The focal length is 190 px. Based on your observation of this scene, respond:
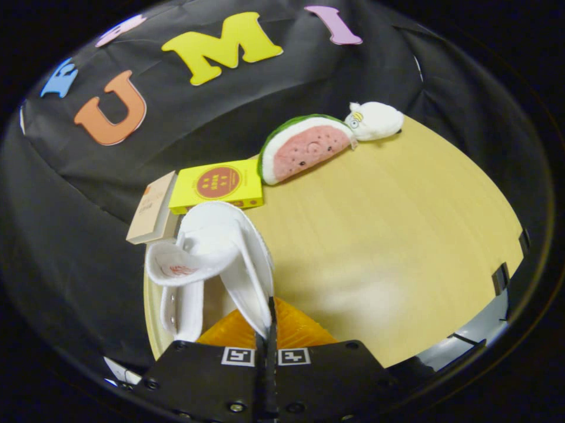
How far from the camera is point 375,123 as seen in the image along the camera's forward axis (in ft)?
1.434

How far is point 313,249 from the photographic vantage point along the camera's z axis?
39.0cm

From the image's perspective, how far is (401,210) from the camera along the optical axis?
36.9 cm

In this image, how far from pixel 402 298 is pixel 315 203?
0.321 meters

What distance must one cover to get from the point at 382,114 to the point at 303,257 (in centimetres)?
50.4

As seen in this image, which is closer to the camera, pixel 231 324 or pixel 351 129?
pixel 231 324

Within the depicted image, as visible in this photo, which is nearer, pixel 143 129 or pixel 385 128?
pixel 385 128

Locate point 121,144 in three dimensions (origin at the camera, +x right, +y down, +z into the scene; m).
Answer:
(-0.631, -0.311, 0.492)

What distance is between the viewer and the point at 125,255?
65.7 cm

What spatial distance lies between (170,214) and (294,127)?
1.443 ft

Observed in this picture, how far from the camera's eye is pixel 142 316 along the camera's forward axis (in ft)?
1.897

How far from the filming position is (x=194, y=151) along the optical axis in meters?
0.647

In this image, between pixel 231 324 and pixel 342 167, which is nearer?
pixel 231 324

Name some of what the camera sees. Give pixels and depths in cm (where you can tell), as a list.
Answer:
- plush watermelon slice [301, 150]: 45.5 cm
- black cloth wall [66, 222]
- flat yellow box [217, 185]: 50.1 cm
- small tan box [152, 211]: 47.4 cm
- white slipper [219, 259]
- little white plush toy [375, 120]: 43.5 cm

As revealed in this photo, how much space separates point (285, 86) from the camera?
0.545 meters

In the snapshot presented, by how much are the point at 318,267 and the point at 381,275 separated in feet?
0.422

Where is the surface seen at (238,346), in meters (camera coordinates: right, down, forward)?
(-0.022, 0.082, 0.072)

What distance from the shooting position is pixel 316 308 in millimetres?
304
